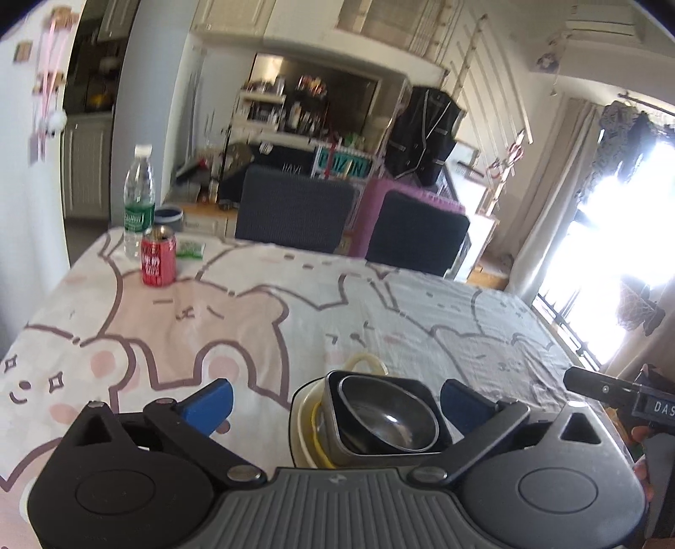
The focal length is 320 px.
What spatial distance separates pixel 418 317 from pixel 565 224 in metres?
2.81

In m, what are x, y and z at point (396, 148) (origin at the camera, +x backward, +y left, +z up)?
(-1.918, -0.409, 1.091)

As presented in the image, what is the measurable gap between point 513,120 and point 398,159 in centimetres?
109.4

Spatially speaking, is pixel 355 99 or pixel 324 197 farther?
pixel 355 99

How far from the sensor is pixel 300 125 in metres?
1.90

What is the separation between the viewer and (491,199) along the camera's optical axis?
7.599ft

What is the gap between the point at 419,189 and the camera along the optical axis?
206.4cm

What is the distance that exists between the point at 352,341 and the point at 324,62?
2336 millimetres

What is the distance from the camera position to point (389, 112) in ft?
6.16

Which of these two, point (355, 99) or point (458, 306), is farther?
point (355, 99)

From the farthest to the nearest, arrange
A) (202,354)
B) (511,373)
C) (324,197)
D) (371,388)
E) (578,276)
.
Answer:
(578,276) > (324,197) > (511,373) > (202,354) > (371,388)

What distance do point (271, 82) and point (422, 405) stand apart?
7.287ft

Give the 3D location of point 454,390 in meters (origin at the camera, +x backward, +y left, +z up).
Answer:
(-0.126, -0.051, -0.035)

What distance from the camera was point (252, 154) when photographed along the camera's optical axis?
1.95m

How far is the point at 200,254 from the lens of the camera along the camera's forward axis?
0.63m

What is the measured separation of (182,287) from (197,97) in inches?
89.96

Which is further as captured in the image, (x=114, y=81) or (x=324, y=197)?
(x=114, y=81)

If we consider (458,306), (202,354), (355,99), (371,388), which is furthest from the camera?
(355,99)

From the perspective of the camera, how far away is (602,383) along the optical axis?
0.17 metres

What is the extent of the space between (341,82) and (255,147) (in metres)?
0.89

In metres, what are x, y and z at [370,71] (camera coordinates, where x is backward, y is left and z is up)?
(-1.856, -0.255, 1.769)

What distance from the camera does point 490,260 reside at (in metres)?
2.97

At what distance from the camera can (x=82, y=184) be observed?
1.69 meters
